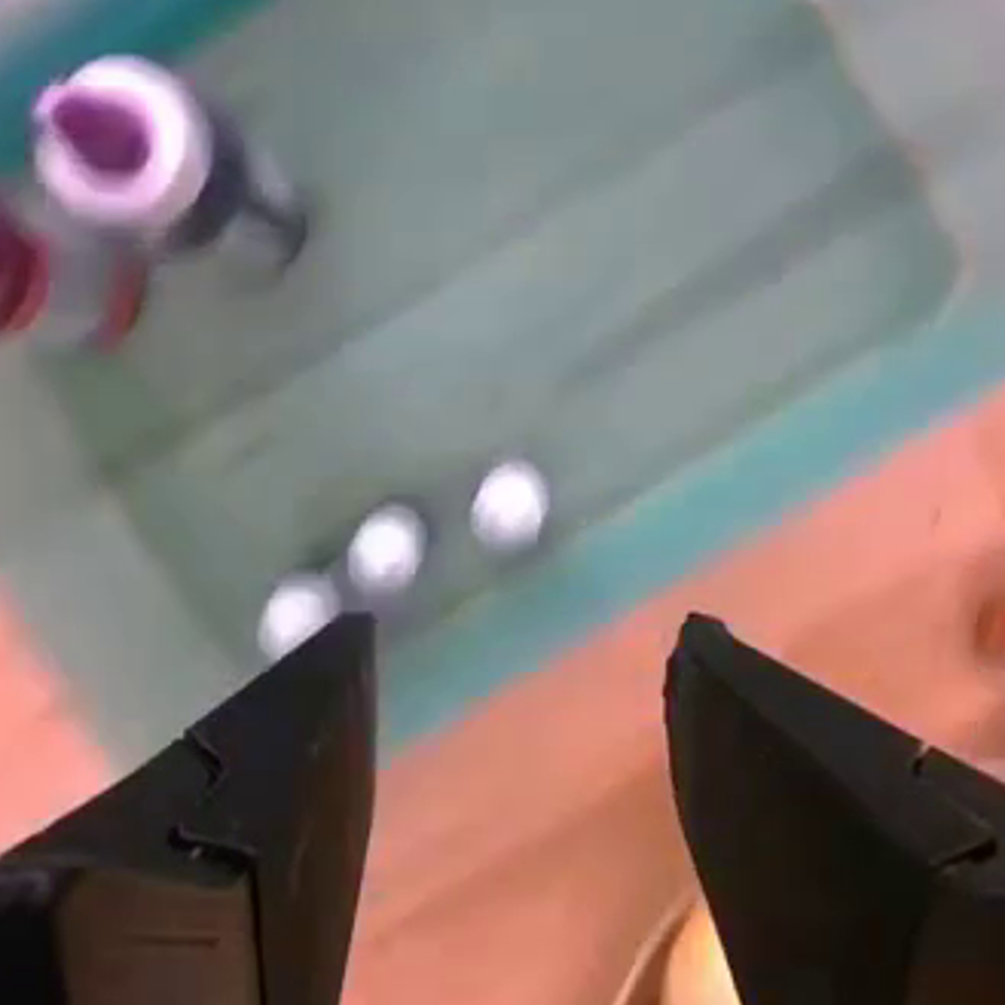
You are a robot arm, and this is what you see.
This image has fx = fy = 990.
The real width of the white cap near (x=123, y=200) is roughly 30 mm.
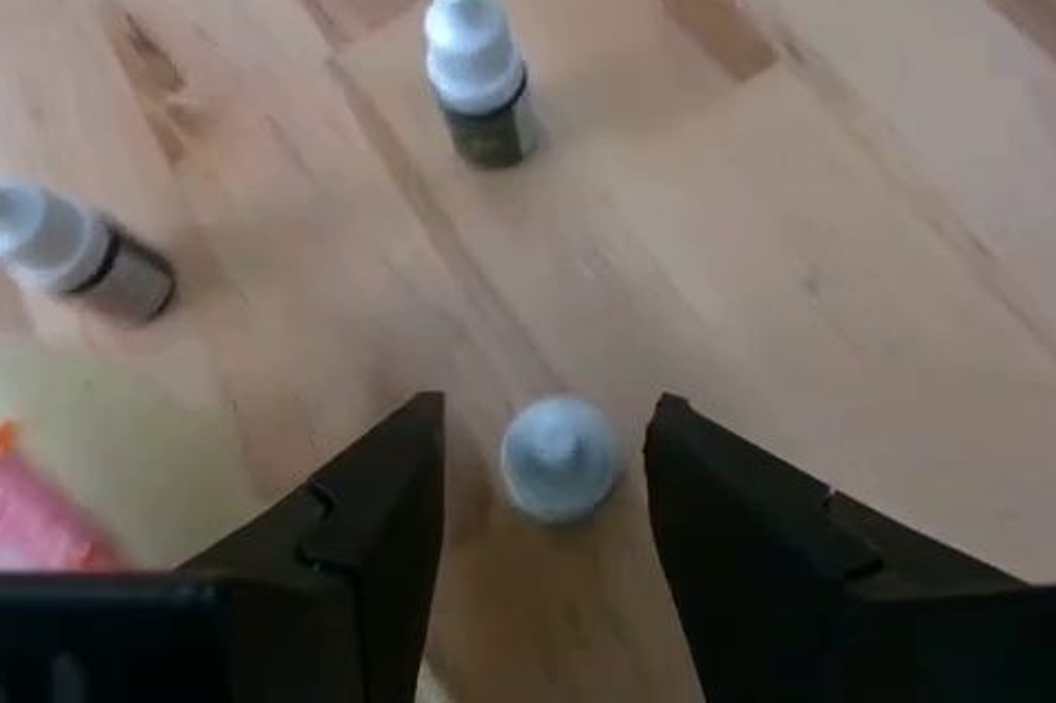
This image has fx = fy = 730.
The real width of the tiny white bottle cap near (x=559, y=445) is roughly 22 mm.
